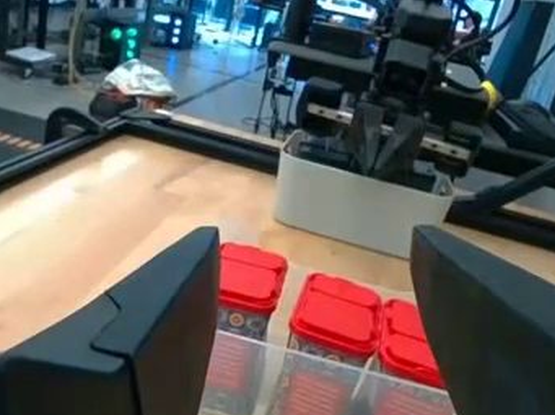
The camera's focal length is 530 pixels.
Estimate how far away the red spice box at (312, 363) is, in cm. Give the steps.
True size ≈ 3.7 cm
Endpoints: (286, 357), (359, 375)
Size in pixels = √((359 − 286)² + (375 − 357)²) = 75 px
Distance from the camera = focal length × true size ÷ size in pixels = 530 × 3.7 ÷ 75 = 26.1 cm
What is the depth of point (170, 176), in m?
0.663
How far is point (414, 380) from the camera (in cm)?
26.6
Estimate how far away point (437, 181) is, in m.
0.621
